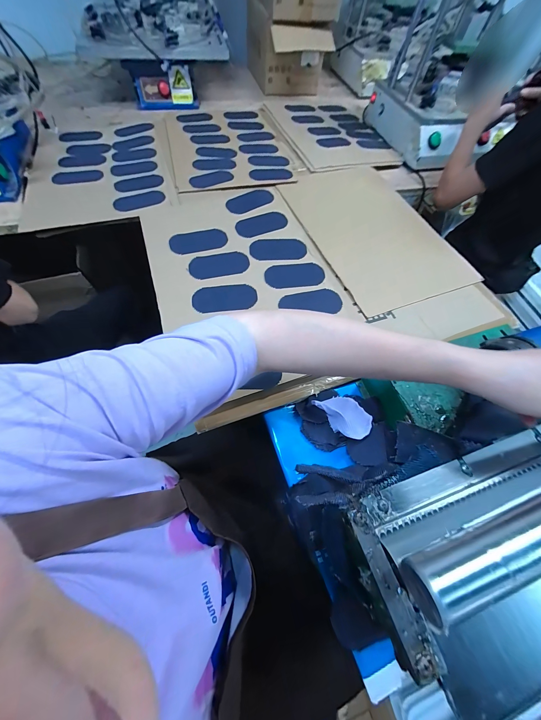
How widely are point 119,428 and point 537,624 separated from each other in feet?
1.144

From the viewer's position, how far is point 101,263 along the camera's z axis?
848 mm

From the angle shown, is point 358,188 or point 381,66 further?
point 381,66

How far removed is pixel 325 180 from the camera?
0.817 metres

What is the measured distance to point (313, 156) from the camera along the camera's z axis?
88.3cm

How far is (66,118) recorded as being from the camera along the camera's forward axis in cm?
86.8

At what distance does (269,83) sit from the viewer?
108.8cm

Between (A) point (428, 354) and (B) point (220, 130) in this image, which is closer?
(A) point (428, 354)

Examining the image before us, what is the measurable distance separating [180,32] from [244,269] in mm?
972

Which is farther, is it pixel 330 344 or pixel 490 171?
pixel 490 171

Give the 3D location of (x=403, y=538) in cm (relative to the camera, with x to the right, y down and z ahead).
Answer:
(11.5, 15.5, 22.0)

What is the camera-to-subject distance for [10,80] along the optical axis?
2.050ft

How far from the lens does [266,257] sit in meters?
0.586

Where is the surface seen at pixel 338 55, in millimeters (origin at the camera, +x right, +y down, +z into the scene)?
(338, -1510, 1254)

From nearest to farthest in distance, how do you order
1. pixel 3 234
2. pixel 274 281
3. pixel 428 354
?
pixel 428 354 → pixel 274 281 → pixel 3 234

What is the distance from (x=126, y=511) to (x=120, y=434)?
6.4 cm

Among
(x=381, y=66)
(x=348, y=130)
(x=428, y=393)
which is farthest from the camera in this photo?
(x=381, y=66)

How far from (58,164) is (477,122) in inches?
46.86

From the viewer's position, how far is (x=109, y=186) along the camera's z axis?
0.701 metres

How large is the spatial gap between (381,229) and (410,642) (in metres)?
0.865

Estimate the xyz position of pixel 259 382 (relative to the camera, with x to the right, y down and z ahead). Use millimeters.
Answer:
(-19, 39, 448)

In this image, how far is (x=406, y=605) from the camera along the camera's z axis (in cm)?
19.3

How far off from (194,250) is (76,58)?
110.6cm
